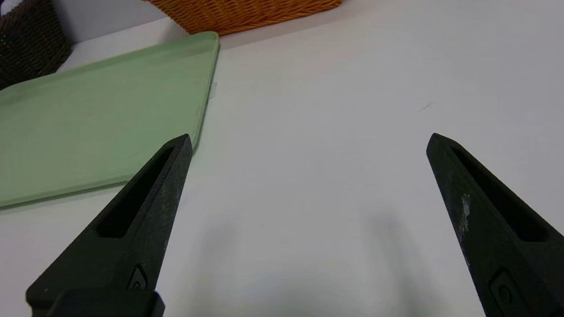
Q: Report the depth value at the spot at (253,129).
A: 279 millimetres
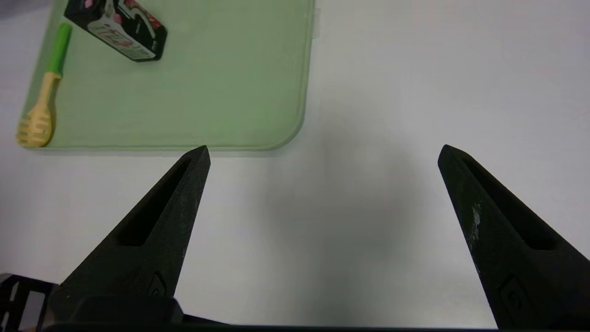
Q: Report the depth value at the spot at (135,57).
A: 325 millimetres
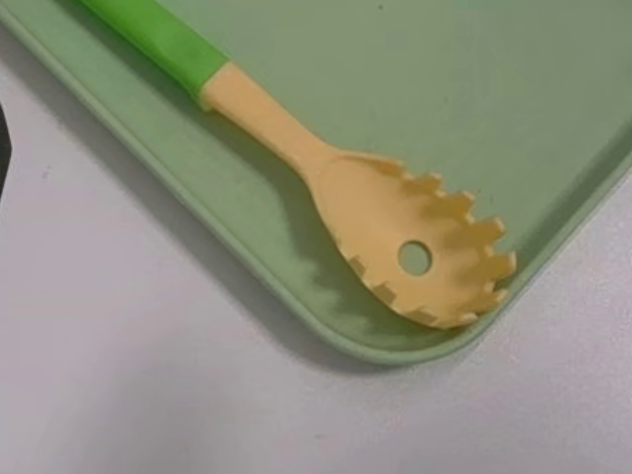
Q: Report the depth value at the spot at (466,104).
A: 269 millimetres
